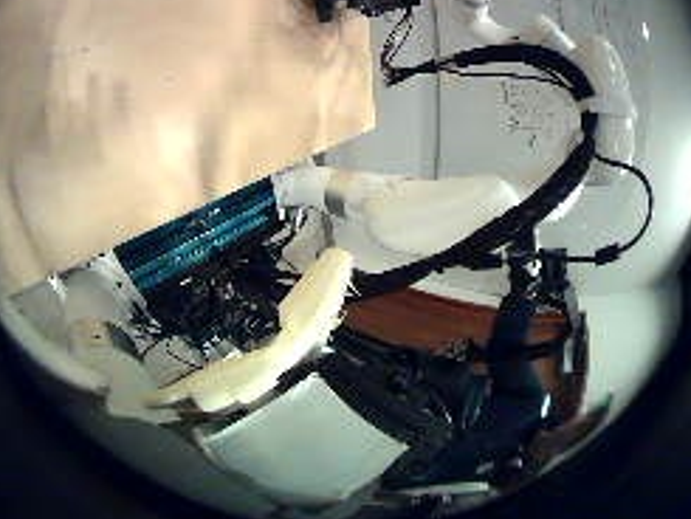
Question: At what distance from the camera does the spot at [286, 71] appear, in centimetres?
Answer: 26.6 centimetres

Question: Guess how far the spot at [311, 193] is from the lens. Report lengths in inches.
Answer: 16.2 inches

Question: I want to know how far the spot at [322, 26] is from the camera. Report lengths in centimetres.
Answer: 26.1 centimetres

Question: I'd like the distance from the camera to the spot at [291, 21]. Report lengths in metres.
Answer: 0.205 metres

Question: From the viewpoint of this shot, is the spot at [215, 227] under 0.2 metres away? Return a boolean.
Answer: False

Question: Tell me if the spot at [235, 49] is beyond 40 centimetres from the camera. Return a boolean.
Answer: False

